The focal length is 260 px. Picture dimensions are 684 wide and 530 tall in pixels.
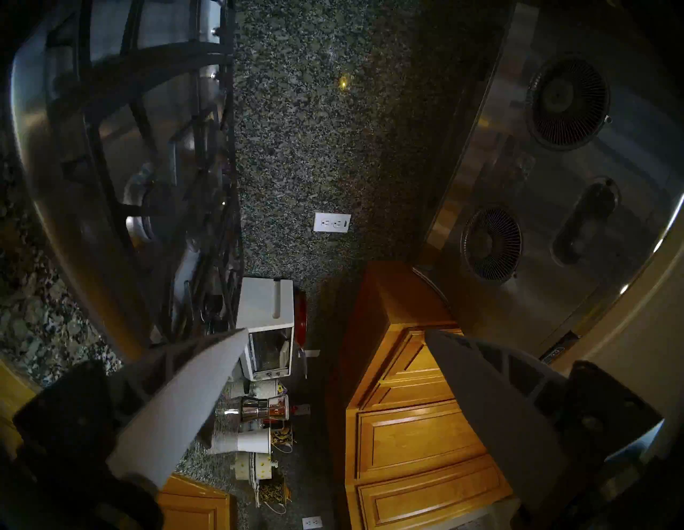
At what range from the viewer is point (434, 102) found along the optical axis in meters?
0.607

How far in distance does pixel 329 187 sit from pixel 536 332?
24.77 inches

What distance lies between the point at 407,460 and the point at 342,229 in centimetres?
129.7

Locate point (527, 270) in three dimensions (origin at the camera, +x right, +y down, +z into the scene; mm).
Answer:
(429, 17, 543)

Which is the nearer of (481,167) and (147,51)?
(147,51)

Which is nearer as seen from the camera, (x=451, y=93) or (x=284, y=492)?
(x=451, y=93)

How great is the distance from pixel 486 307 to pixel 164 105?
770 millimetres

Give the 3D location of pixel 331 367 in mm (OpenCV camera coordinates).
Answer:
(-33, 595, 1460)

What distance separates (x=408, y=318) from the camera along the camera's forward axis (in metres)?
0.776

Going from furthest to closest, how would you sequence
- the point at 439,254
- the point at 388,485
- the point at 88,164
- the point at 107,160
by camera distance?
the point at 388,485, the point at 439,254, the point at 107,160, the point at 88,164

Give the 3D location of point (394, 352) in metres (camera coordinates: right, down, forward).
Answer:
(0.189, 0.296, 0.850)

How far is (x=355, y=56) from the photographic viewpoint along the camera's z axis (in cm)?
52.2

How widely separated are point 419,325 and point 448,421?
947mm

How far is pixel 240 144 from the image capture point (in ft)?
2.023

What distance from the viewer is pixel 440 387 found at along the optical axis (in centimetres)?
115.8

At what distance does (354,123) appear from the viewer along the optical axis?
24.56 inches

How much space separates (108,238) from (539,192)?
70.2 cm

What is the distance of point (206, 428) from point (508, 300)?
713mm

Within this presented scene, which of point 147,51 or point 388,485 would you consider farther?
point 388,485

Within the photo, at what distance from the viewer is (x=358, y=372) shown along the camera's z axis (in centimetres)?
103.3

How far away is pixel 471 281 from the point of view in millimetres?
721

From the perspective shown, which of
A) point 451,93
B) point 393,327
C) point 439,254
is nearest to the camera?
point 451,93

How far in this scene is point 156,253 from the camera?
237 mm
